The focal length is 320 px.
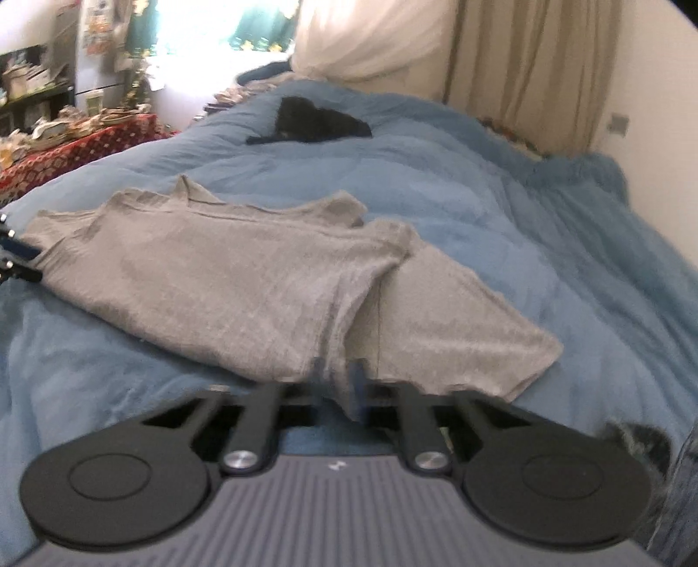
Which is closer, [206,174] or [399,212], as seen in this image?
[399,212]

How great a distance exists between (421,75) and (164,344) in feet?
5.312

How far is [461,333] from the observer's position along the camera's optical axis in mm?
223

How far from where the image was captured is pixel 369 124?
1.068m

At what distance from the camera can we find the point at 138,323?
221 millimetres

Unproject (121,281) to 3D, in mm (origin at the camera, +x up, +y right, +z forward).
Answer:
(10, -206, 256)

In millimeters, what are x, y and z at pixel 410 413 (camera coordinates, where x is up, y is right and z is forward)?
(-31, 17, 78)

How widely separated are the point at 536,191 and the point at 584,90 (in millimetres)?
744

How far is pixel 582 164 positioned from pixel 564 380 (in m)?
1.195

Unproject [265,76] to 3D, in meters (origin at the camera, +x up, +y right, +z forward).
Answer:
(1.233, -0.442, 1.554)

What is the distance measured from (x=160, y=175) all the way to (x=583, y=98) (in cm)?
176.2

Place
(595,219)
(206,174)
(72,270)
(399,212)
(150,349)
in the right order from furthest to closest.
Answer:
(595,219)
(206,174)
(399,212)
(72,270)
(150,349)

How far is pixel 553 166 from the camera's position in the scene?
1.038m

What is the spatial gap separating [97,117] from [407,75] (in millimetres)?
1499

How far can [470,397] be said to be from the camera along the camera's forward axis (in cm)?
8.4

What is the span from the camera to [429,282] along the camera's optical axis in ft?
0.852

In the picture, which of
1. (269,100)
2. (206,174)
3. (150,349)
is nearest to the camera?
(150,349)

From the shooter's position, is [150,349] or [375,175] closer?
[150,349]

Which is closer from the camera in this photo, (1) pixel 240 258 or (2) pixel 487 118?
(1) pixel 240 258

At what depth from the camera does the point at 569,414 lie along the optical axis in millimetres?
190

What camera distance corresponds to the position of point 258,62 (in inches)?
61.32

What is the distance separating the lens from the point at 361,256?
11.26 inches

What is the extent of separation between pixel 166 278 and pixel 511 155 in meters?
1.325
